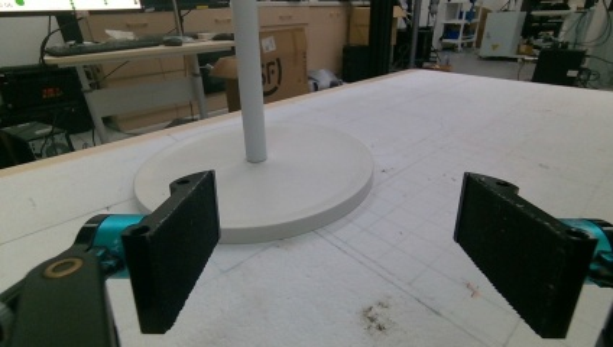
[INFO] the spot at (467,230) depth: 9.6 centimeters.
[INFO] the spot at (492,247) distance from lens: 8.4 centimeters.
[INFO] camera depth of the spot at (496,220): 8.2 centimeters.
[INFO] viewer distance to the spot at (22,88): 201.6 centimeters.
